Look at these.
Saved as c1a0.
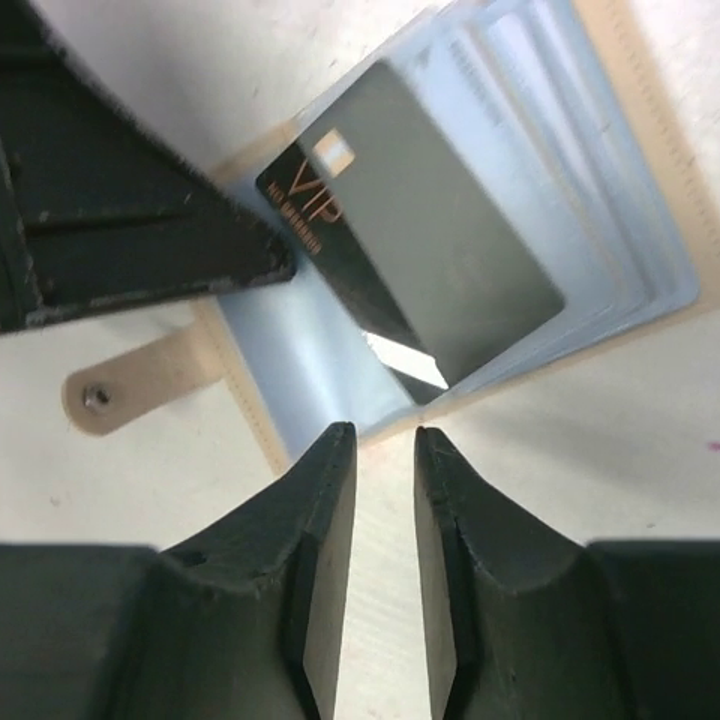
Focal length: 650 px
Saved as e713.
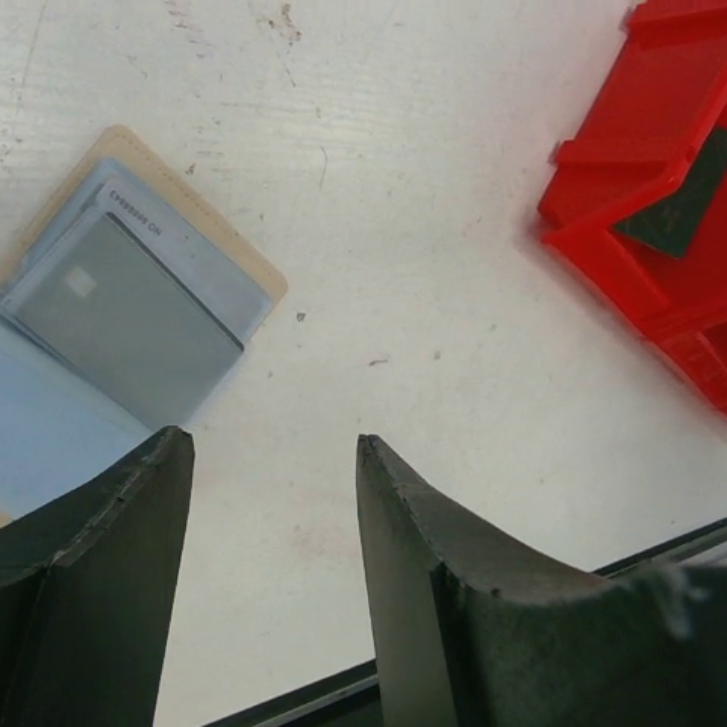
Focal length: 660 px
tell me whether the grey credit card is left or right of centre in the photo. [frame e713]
left
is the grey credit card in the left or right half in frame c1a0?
right
